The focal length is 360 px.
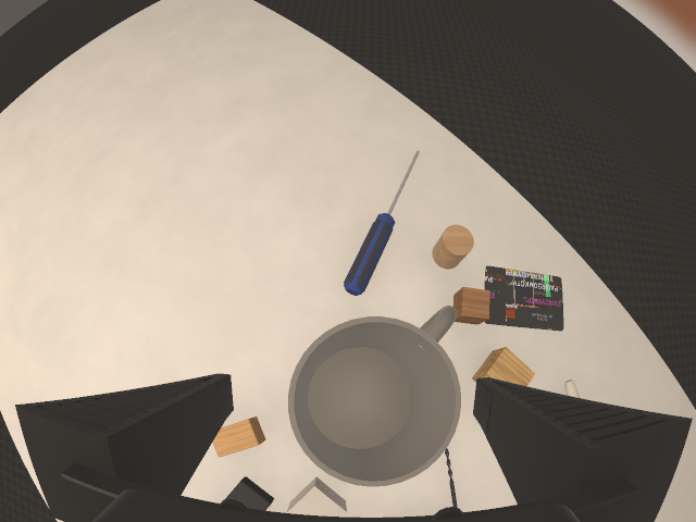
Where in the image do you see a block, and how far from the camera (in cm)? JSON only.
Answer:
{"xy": [238, 436], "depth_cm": 22.6}

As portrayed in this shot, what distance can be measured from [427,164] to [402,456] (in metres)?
0.270

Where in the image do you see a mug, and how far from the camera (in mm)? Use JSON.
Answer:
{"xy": [376, 399], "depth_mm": 265}

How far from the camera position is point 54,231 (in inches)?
12.03

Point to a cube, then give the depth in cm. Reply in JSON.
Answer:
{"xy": [471, 306], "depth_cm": 27.4}

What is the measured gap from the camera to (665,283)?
1250 mm

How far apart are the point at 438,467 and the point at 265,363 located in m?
0.163

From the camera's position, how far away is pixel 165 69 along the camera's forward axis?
39.4 cm

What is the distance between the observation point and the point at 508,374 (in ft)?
0.828

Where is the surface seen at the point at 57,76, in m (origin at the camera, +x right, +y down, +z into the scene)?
(-0.478, -0.303, 0.400)

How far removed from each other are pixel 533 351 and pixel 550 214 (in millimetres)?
1276

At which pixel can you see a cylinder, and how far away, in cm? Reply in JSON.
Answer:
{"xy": [452, 246], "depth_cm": 28.1}

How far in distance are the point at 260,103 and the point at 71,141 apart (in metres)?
0.259

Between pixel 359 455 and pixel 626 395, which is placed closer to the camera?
pixel 359 455

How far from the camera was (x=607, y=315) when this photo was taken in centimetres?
30.0

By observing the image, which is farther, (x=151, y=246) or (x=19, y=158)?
(x=19, y=158)

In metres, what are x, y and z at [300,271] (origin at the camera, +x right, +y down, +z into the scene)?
(-0.040, 0.009, 0.303)

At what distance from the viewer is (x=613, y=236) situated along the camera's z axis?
1.317 metres

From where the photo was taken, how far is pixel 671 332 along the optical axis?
3.825 ft

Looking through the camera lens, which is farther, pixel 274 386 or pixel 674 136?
pixel 674 136

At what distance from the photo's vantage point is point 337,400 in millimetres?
263
